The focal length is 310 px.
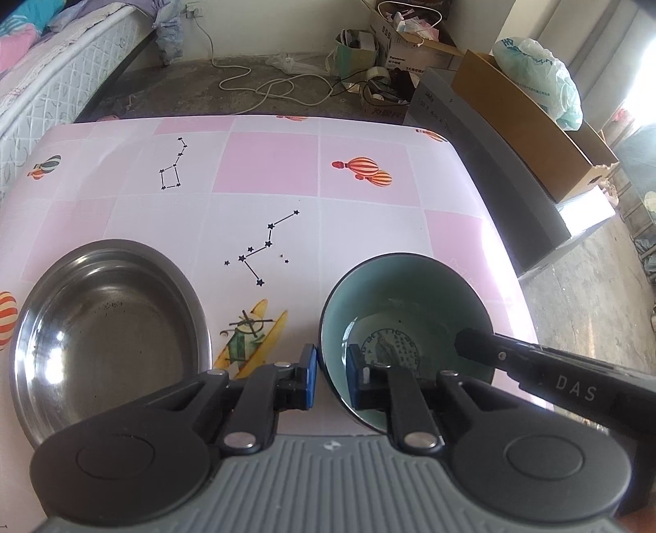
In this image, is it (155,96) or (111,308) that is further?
(155,96)

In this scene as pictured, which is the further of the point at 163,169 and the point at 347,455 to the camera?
the point at 163,169

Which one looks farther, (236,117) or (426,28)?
(426,28)

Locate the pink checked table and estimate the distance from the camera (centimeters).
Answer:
(266, 172), 28.4 centimeters

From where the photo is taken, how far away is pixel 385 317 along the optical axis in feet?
0.615

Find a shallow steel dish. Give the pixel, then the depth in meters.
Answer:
(107, 327), 0.189 meters

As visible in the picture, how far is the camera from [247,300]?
0.225 meters

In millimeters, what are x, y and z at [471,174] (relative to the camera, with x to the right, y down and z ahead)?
(340, -253, 649)

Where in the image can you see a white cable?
[262, 86]

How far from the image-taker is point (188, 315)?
6.77 inches

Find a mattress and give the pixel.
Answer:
(53, 82)

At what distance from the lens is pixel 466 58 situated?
19.90 inches

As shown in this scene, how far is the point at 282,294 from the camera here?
232mm

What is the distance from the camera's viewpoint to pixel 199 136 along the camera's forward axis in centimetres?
29.9

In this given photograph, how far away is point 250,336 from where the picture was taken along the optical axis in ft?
0.702

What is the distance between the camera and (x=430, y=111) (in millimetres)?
692

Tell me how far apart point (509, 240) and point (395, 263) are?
577 millimetres

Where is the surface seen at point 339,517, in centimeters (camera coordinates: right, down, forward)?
(0.2, 3.9, 3.9)

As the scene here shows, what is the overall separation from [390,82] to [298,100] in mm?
383

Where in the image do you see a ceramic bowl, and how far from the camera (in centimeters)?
(409, 294), 18.5 centimeters

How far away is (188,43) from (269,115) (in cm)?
139.3

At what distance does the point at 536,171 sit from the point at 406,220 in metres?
0.440
